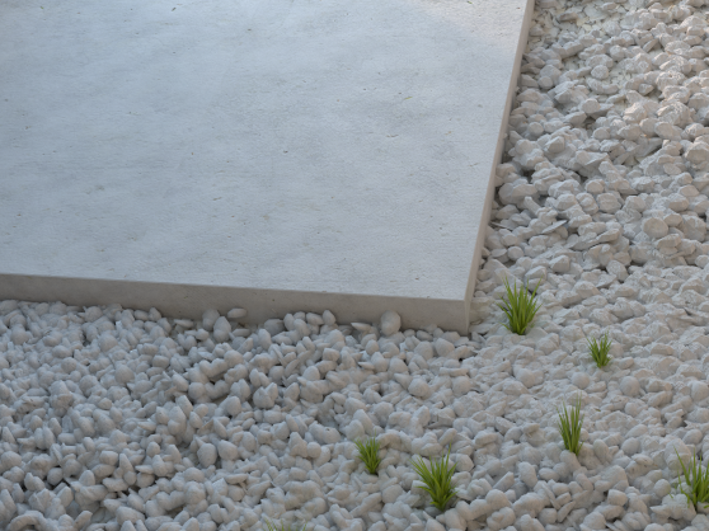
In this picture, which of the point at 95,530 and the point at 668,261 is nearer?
the point at 95,530

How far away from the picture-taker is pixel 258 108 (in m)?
2.94

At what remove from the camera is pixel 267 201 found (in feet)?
8.71

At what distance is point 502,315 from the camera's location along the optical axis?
2.40 m

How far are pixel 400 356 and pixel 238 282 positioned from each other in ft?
1.33

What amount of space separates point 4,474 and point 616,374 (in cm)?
124

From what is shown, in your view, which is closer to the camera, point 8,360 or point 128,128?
point 8,360

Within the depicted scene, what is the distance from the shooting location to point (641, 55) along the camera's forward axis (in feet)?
9.87

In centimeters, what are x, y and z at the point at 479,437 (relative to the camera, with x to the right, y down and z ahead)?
(24, 33, 213)

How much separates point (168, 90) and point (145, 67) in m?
0.15

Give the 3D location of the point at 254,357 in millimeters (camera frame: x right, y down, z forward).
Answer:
(-210, 194, 2346)

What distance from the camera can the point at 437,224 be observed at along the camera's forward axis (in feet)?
8.24

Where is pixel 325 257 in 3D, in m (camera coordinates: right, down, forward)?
(-0.06, -0.02, 2.48)

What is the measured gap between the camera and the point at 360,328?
2.38 m

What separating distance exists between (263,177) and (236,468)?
2.67 ft

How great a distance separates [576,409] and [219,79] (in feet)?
4.94

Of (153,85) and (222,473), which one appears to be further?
(153,85)

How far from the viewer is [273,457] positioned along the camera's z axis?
2179mm

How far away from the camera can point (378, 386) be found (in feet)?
7.50

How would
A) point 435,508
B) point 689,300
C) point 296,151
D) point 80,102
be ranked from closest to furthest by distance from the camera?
point 435,508
point 689,300
point 296,151
point 80,102

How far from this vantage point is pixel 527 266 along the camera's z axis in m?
2.49

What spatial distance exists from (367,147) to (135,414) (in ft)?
2.90

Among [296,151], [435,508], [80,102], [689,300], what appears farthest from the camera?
[80,102]
